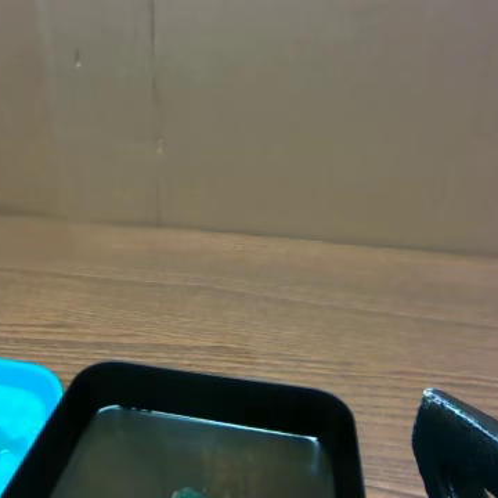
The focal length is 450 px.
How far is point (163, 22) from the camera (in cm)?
52.8
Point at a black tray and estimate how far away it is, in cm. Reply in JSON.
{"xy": [155, 430], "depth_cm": 31.5}
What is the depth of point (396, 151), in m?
0.55
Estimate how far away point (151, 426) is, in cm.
31.8
